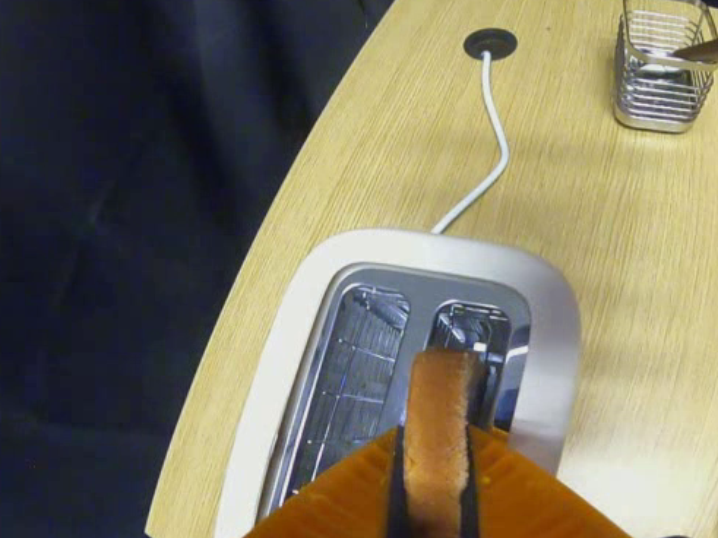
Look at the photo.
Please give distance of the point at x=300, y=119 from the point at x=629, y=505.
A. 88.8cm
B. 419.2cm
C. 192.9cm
A
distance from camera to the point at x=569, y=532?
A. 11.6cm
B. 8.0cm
B
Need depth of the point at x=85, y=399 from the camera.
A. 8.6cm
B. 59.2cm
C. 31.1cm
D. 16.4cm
B
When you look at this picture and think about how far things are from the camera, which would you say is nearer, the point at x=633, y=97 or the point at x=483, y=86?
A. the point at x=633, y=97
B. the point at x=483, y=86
A
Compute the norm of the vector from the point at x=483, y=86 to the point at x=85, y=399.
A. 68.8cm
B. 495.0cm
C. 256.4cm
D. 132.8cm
A
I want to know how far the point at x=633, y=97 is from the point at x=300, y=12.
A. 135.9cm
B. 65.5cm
B
